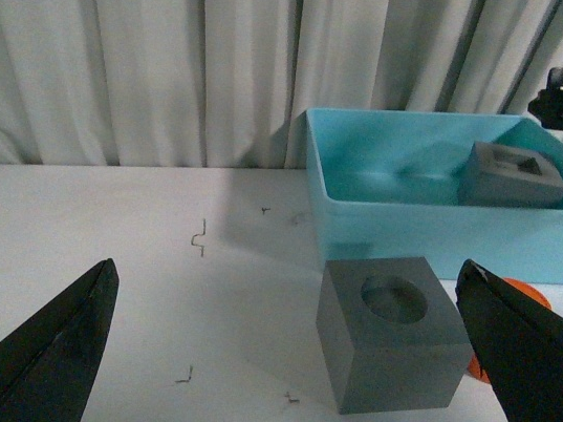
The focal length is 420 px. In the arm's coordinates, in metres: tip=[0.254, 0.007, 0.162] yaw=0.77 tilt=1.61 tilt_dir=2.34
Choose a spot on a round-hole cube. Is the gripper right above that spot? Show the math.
Round-hole cube: at (388, 346)
Going straight down, the gripper lands: below the image
Offset right in the image ≈ 0.101 m
Offset up in the image ≈ 0.121 m
Image right, in the arm's axes = (cos(yaw), sin(yaw)) = (cos(0.77), sin(0.77)) = (0.718, 0.696)
Image up, in the arm's axes = (-sin(yaw), cos(yaw)) = (-0.696, 0.718)
Move = offset right * image right + offset up * image up = 0.101 * (0.718, 0.696) + 0.121 * (-0.696, 0.718) = (-0.012, 0.157) m
Target = tip + move = (0.254, 0.007) + (-0.012, 0.157) = (0.242, 0.164) m
Length of the move = sqrt((-0.012)^2 + 0.157^2) = 0.157 m
Lined up (within 0.02 m)? 0.157 >= 0.02, so no
